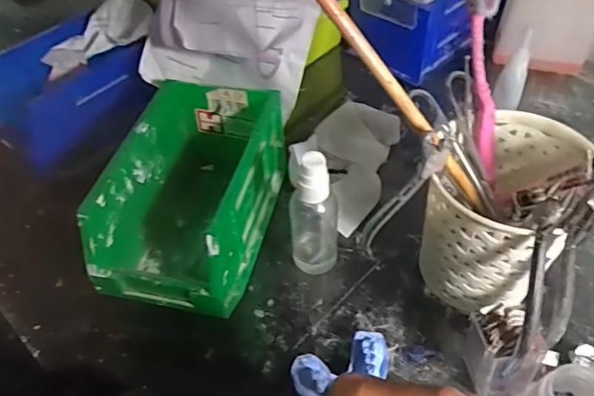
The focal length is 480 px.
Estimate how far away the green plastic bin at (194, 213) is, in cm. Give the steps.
Edges: (180, 81), (180, 309)
Physical span ≈ 17.8 cm
Span in the image = 309 - 81 = 228 px
Distance = focal length · physical span / span in the image = 480 · 17.8 / 228 = 37.5 cm
